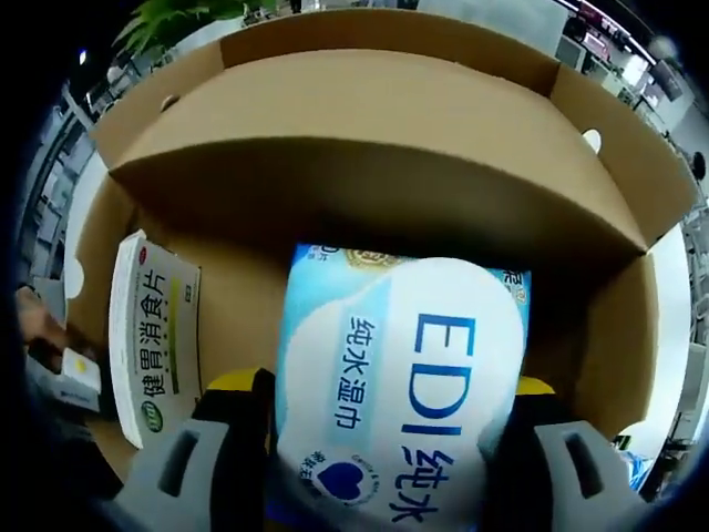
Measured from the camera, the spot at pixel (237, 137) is 6 cm away.
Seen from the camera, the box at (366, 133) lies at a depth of 6 cm.
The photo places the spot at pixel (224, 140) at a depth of 6 cm.
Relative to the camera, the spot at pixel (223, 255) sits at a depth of 14 cm.
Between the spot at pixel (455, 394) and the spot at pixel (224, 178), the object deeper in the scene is the spot at pixel (224, 178).
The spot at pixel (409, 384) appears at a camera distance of 6 cm.
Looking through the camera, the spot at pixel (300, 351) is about 7 cm away.
